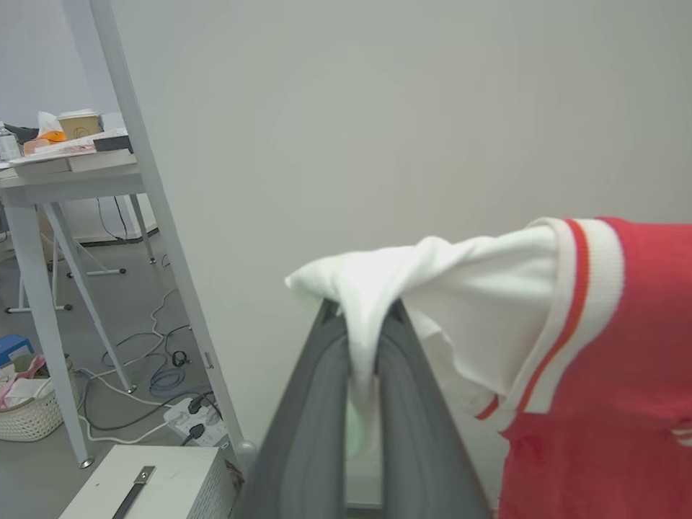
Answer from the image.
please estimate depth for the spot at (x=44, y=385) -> It's roughly 101.1 cm from the lens.
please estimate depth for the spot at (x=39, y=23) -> It's roughly 198.8 cm from the lens.
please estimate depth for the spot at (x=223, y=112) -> It's roughly 42.1 cm from the lens.
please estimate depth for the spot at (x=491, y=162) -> It's roughly 40.3 cm from the lens.
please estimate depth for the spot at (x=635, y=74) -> It's roughly 34.9 cm from the lens.
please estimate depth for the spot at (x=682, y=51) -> It's roughly 33.2 cm from the lens.
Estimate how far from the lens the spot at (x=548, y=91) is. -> Estimated at 36.7 cm.
